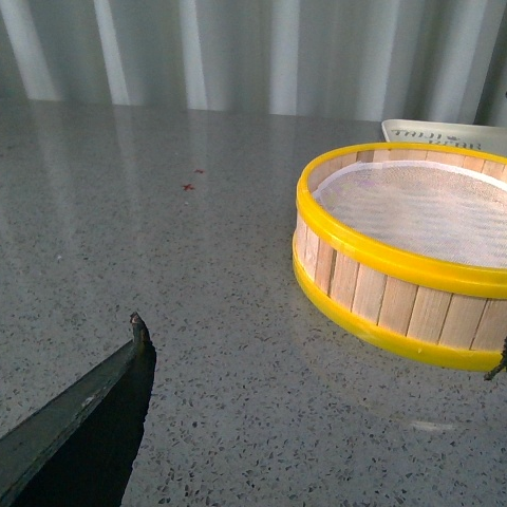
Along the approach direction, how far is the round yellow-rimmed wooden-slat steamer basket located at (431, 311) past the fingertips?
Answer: Looking down the gripper's axis, the fingertips are behind the round yellow-rimmed wooden-slat steamer basket by 0.105 m.
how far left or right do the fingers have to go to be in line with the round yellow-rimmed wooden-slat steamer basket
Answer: The sideways correction needed to align the end effector with the round yellow-rimmed wooden-slat steamer basket is 0.068 m to the right.
